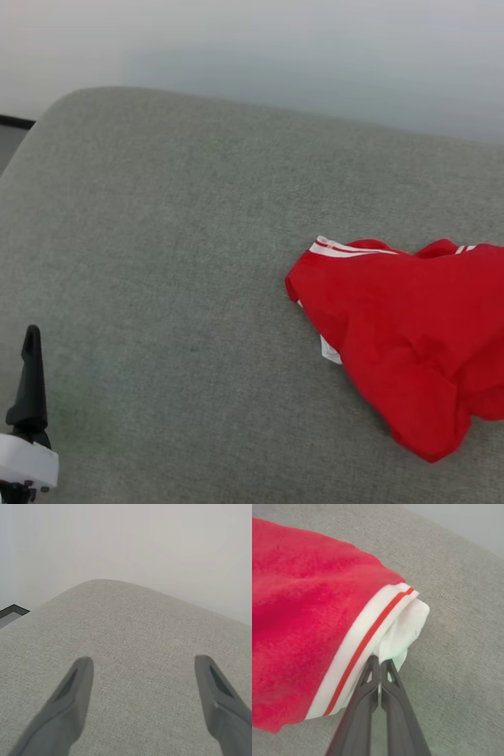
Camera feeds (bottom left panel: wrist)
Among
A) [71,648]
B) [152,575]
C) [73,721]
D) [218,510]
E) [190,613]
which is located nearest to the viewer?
[73,721]

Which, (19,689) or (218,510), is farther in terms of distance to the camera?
(218,510)

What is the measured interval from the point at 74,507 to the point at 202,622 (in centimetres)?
48.2

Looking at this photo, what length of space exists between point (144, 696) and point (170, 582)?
45.2 centimetres

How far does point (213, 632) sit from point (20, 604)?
30.60 inches

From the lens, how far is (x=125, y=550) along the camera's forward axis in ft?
2.192

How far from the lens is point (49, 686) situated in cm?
26.0

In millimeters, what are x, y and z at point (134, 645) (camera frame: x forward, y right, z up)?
(326, 11, -19)

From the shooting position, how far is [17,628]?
332 mm

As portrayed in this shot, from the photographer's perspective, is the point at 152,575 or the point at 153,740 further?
the point at 152,575

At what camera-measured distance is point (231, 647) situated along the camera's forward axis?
35.1 cm

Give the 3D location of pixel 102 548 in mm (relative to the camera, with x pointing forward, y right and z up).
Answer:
(694, -62, 221)

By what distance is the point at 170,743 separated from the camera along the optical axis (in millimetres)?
225

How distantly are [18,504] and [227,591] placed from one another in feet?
2.066

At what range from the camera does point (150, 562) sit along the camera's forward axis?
65.5 cm

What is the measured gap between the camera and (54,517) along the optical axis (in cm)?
71.2

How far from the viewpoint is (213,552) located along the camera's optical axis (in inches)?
22.70

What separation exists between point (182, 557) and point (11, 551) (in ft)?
1.844

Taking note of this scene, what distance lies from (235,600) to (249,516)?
0.193m

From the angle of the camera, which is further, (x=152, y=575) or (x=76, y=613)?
(x=152, y=575)

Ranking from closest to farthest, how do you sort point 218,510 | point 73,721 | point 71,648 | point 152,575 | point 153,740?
1. point 73,721
2. point 153,740
3. point 71,648
4. point 218,510
5. point 152,575

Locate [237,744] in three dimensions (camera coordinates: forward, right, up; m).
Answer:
(0.065, 0.029, -0.030)

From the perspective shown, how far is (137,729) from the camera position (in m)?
0.232
